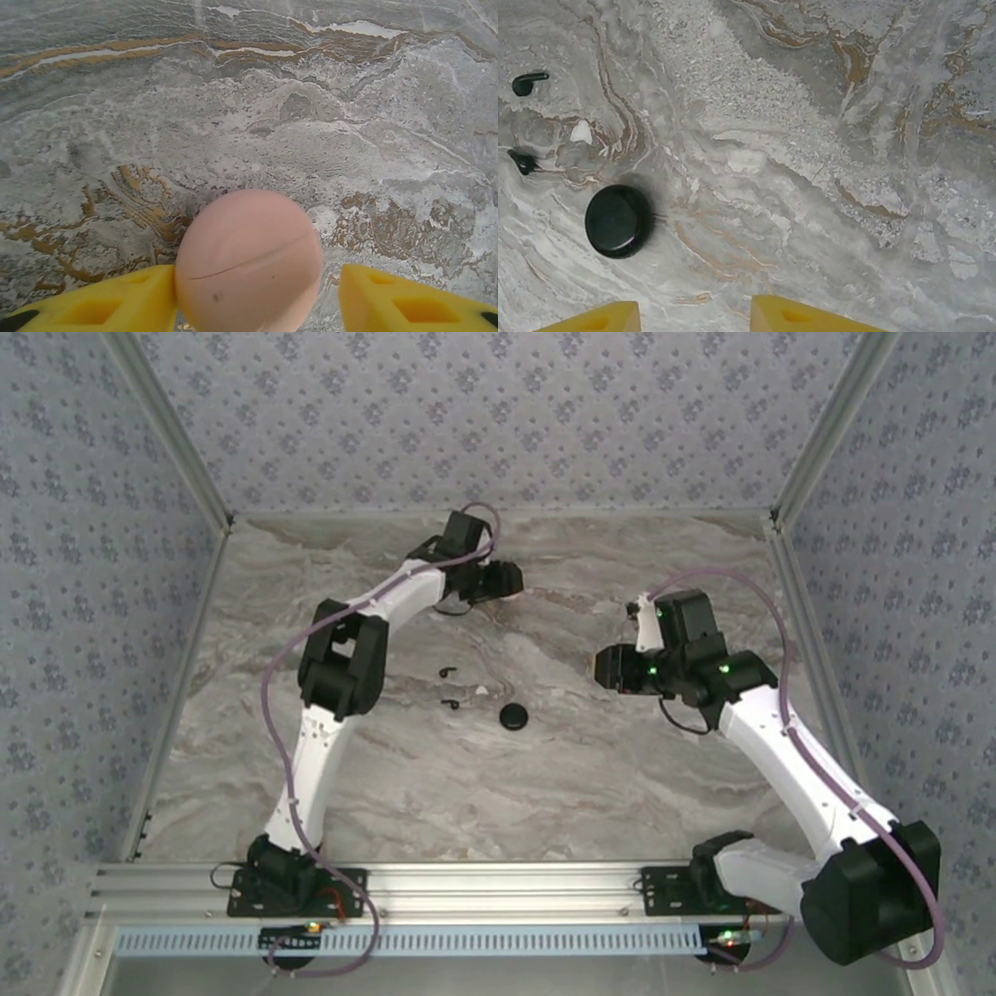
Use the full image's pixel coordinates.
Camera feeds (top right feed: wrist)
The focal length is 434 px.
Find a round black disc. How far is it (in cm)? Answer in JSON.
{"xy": [619, 220], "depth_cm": 27.8}
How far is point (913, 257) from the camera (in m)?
0.220
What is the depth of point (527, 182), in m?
0.346
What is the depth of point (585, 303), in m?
0.305
